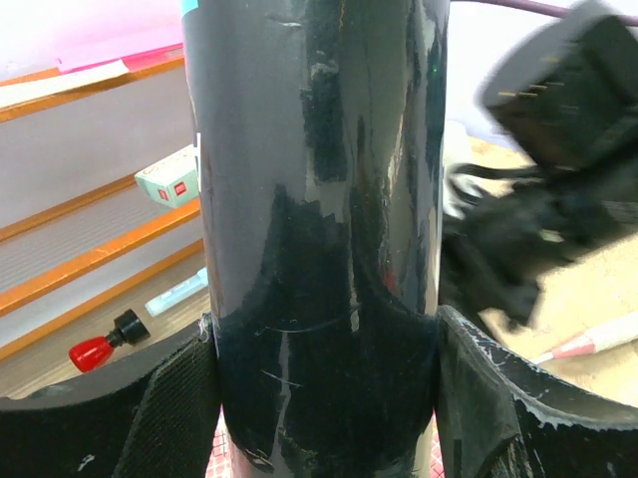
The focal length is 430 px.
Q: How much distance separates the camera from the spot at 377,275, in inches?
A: 3.6 inches
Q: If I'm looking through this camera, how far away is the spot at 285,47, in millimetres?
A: 77 millimetres
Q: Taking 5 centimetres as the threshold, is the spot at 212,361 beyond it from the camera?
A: yes
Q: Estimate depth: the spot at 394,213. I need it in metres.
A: 0.090 metres
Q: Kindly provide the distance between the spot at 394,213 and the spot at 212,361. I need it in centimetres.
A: 6.0 centimetres
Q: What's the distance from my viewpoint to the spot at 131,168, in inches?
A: 22.4 inches
